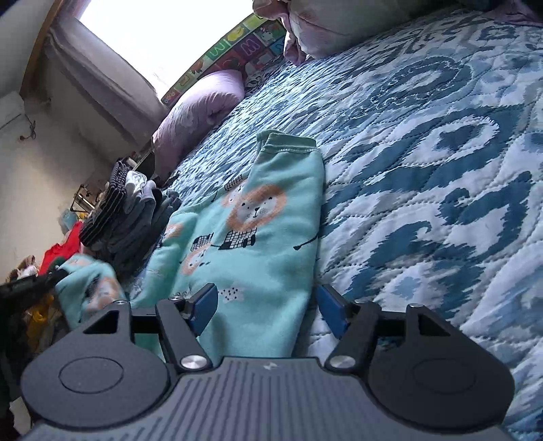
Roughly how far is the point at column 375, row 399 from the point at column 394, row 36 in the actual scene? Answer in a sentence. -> Between the point at column 375, row 399 and the point at column 394, row 36, the distance is 26.3 in.
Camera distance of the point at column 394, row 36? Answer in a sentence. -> The distance between the lens and the point at column 394, row 36 is 16.0 in.
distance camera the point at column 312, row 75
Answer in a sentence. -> The scene depth at the point at column 312, row 75 is 23.5 in.
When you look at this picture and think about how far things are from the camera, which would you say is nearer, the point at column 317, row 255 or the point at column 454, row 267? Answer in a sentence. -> Looking at the point at column 317, row 255 and the point at column 454, row 267, the camera sits closer to the point at column 454, row 267.
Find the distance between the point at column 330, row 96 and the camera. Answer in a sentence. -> The scene depth at the point at column 330, row 96 is 15.4 in.
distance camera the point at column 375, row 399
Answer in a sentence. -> In this image, the depth of the point at column 375, row 399 is roughly 1.7 in.
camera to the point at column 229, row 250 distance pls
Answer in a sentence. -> The point at column 229, row 250 appears at a camera distance of 8.7 in.
